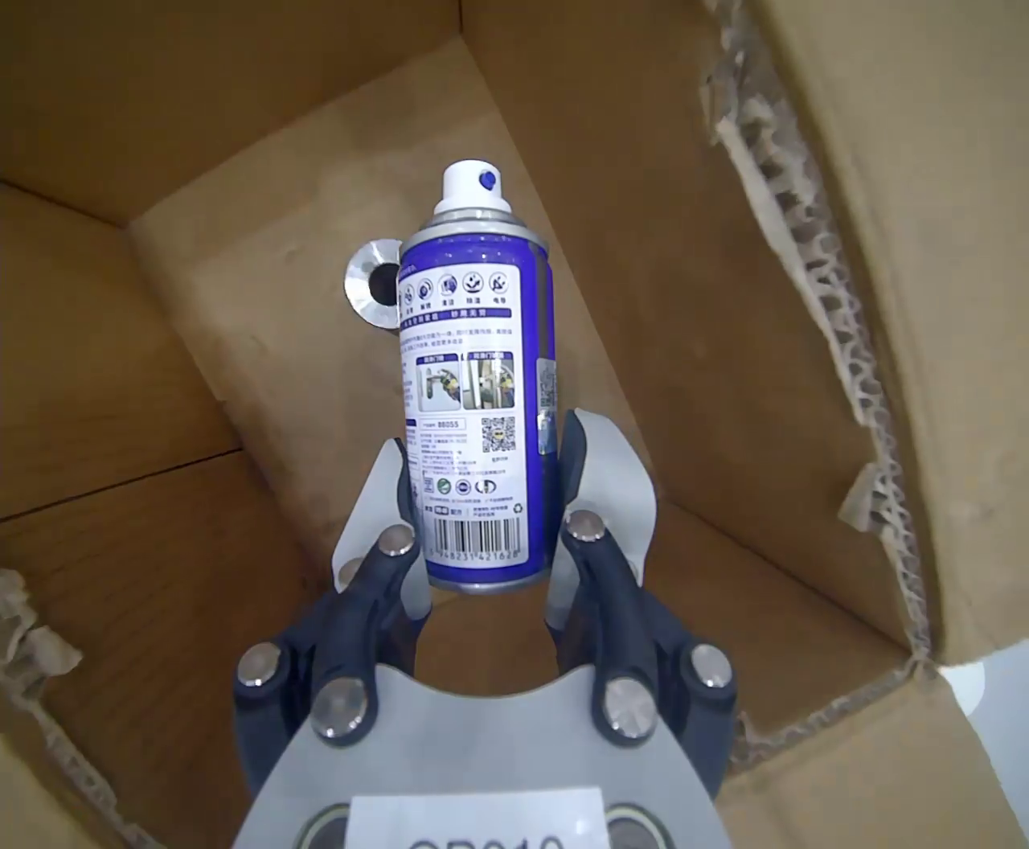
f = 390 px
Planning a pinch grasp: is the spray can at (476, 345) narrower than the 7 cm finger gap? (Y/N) Y
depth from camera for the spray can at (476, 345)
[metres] Looks like 0.095 m.
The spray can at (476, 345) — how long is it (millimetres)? My estimate is 115 mm.
